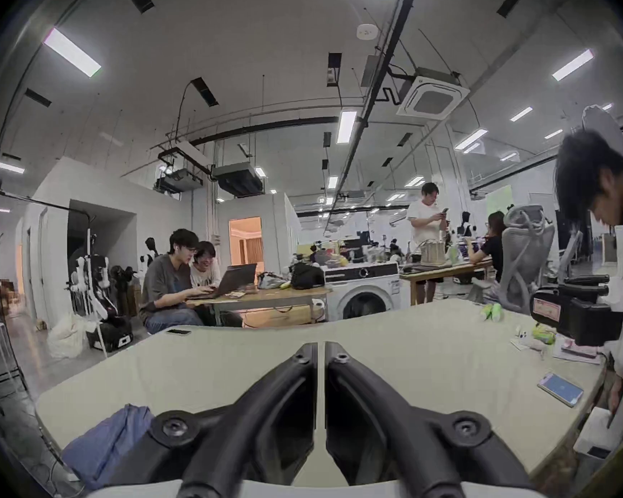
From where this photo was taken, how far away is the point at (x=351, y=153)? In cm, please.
Estimated at 523.4 cm.
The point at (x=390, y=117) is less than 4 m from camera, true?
No.
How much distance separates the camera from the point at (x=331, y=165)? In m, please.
I'd say 8.568 m.
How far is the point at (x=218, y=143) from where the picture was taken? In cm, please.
572.7 cm from the camera.
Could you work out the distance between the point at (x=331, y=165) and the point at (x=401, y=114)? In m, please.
About 5.870 m apart.
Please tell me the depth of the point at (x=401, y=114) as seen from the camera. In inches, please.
Close to 113.6 in.
